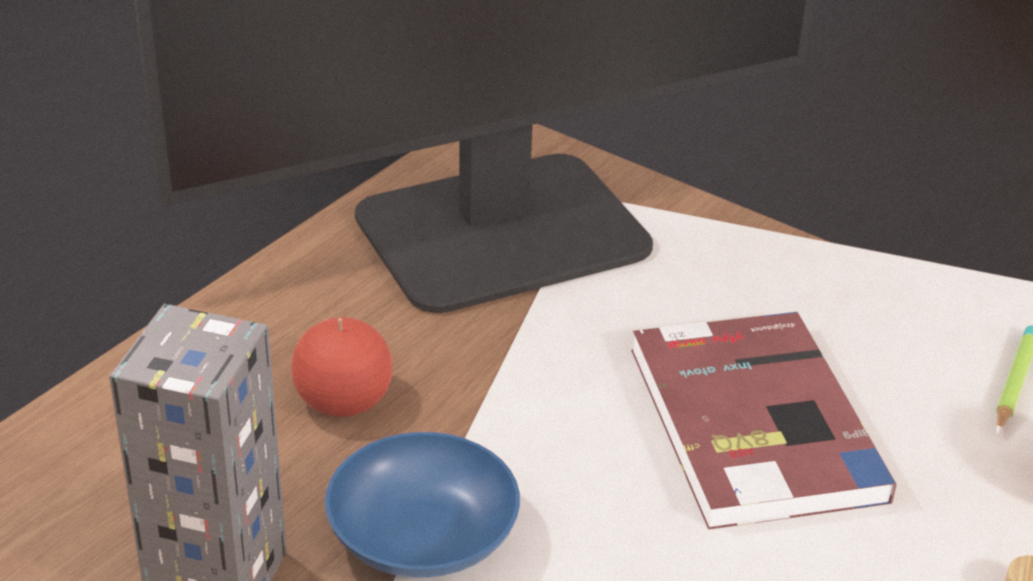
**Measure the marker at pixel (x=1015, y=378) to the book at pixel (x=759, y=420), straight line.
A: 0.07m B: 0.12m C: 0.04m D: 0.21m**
D

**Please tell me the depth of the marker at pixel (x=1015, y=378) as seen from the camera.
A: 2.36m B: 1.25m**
B

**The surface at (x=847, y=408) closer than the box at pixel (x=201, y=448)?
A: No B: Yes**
A

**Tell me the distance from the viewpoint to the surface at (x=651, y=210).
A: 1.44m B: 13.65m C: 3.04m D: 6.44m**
A

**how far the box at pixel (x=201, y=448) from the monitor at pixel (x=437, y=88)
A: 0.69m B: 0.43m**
B

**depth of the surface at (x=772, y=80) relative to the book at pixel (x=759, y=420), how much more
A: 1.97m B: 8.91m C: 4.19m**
A

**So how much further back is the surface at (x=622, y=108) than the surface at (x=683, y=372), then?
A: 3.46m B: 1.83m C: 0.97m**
B

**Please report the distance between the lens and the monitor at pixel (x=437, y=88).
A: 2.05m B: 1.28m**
B

